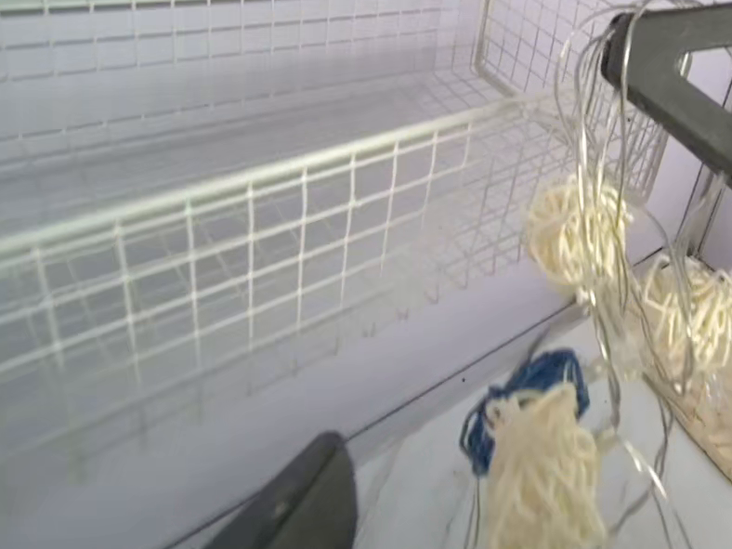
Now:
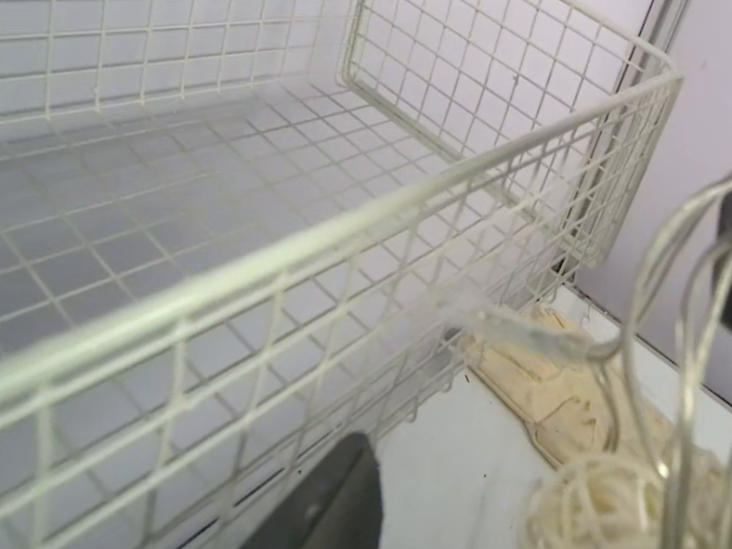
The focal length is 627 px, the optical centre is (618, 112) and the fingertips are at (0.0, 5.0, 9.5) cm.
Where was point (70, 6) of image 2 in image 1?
[309, 26]
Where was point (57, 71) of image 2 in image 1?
[303, 67]
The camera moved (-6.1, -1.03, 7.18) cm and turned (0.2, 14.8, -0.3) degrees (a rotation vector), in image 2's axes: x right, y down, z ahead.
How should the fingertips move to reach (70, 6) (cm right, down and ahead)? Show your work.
Match in image 1: (309, 26)
Lens distortion: small
With the camera's turn undone = (309, 26) rotated by (-0.2, -14.8, 0.3) degrees = (73, 10)
Parallax in y = 10 - 6 = 4 px, too small to triangulate
Estimated depth: about 19.1 cm
Right of the camera: about -16.8 cm
Down from the camera: about -3.1 cm
Offset = (right, down, depth) - fingertips = (-16.8, -3.1, 19.1) - (0.0, 5.0, 9.5) = (-16.8, -8.1, 9.6) cm
Between the fingers? no
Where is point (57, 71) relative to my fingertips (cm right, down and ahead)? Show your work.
Match in image 1: (303, 67)
Lens distortion: small, but non-square pixels can throw off triangulation
Estimated depth: about 20.1 cm
Right of the camera: about -18.1 cm
Down from the camera: about -1.2 cm
Offset = (right, down, depth) - fingertips = (-18.1, -1.2, 20.1) - (0.0, 5.0, 9.5) = (-18.1, -6.2, 10.6) cm
Between the fingers? no
